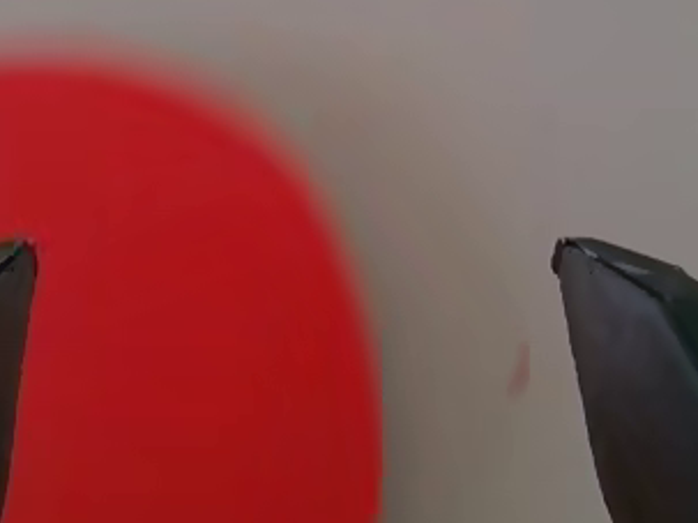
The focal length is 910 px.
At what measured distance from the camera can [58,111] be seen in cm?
18.6

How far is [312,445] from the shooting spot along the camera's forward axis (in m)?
0.169

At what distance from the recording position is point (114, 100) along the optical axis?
0.189 meters

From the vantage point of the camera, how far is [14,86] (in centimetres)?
18.6

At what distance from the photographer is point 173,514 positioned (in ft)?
0.532

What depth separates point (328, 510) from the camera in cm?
16.4

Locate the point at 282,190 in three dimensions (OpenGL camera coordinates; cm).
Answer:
(-1.4, 1.5, -18.6)

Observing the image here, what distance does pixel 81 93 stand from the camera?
0.618 feet

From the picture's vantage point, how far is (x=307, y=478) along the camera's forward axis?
6.55 inches

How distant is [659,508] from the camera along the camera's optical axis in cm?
10.0
